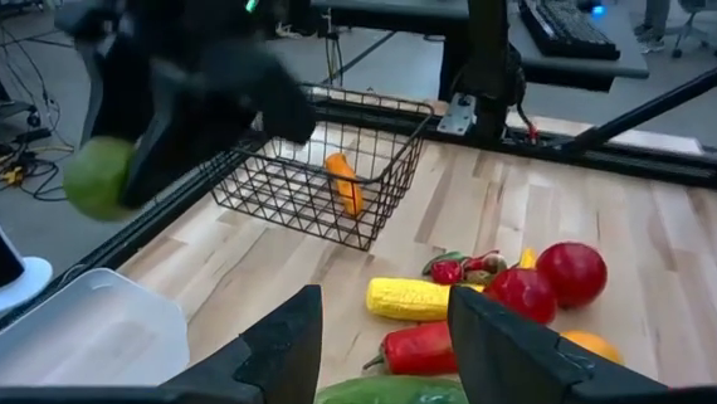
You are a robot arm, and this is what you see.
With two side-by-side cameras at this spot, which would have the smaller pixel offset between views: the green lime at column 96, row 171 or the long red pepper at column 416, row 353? The long red pepper
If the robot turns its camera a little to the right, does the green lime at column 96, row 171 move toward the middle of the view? No
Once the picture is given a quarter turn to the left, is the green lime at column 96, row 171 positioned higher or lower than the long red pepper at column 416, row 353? Lower
